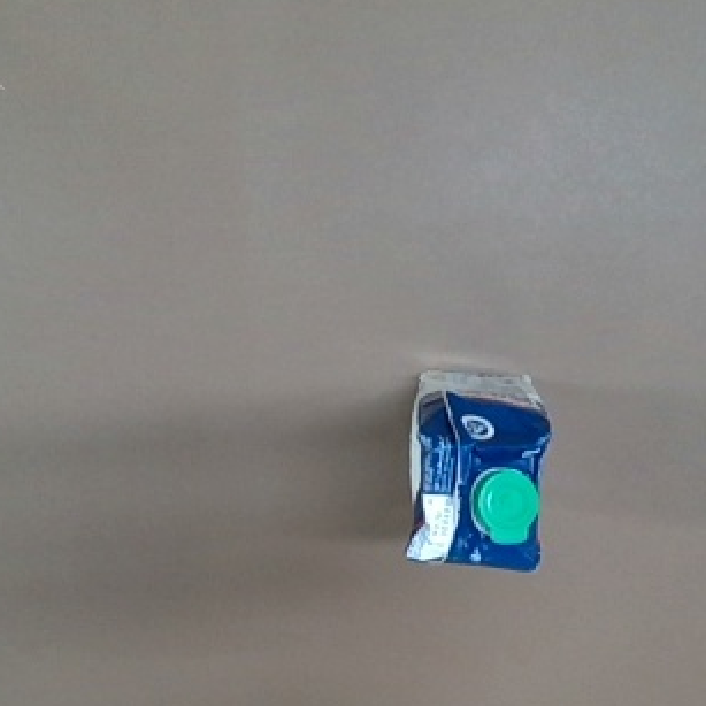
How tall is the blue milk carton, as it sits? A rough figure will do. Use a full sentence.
The blue milk carton rises 20 centimeters from the table.

